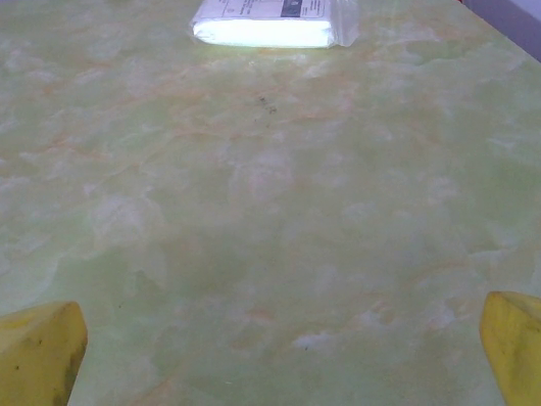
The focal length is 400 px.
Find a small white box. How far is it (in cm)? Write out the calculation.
Pixel: (272, 12)
Edges: (196, 11), (357, 11)
Size in the image = 357 − 196 = 161 px
True size ≈ 12.3 cm
Distance from the camera = focal length × true size ÷ size in the image = 400 × 12.3 ÷ 161 = 30.6 cm
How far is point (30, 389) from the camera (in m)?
0.076
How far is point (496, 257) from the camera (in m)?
0.174
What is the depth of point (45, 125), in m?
0.245
